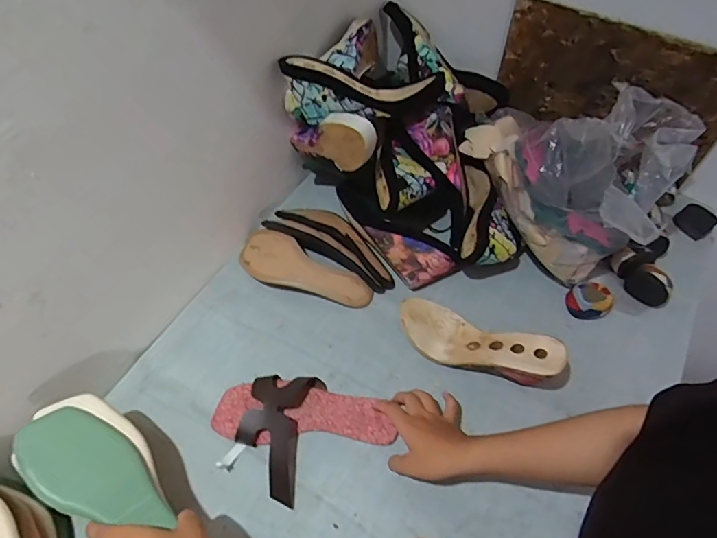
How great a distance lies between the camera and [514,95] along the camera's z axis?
2.651ft

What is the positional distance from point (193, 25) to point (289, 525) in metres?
0.583

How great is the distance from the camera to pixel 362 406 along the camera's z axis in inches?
24.75

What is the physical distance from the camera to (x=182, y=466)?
2.006 feet

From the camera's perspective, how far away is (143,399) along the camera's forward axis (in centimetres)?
66.7

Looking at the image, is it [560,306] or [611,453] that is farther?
[560,306]

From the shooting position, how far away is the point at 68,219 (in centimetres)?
55.3

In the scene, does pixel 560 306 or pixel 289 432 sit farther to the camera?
pixel 560 306

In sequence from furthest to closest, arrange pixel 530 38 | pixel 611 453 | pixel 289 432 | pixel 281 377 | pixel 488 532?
pixel 530 38, pixel 281 377, pixel 289 432, pixel 488 532, pixel 611 453

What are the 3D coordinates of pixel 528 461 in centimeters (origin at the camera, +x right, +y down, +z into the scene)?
(17.4, 19.7, 46.4)

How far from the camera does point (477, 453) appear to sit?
19.55 inches

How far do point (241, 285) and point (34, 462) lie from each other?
0.350 m

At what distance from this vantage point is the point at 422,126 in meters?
0.682

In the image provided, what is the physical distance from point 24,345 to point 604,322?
741 mm

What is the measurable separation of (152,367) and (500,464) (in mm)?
504

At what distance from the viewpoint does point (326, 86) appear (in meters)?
0.649

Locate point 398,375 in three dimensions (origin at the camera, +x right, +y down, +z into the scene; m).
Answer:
(0.059, 0.152, 0.661)

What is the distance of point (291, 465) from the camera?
0.598 m

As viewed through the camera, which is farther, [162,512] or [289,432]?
[289,432]

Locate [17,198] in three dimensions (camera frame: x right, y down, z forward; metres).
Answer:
(-0.312, -0.065, 0.450)

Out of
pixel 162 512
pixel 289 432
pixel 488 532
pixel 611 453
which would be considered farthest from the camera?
pixel 289 432

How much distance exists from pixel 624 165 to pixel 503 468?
1.744 ft

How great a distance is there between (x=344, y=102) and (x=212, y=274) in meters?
0.344
